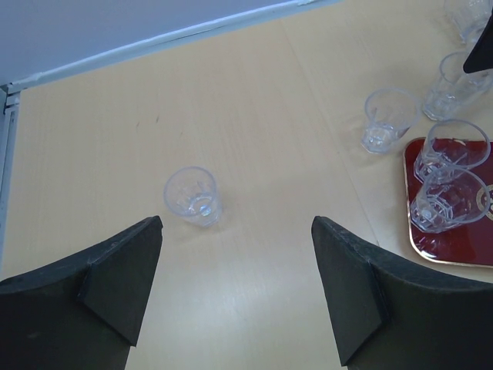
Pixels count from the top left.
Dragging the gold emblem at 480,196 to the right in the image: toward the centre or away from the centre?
away from the centre

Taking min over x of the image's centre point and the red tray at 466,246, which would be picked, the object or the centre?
the centre

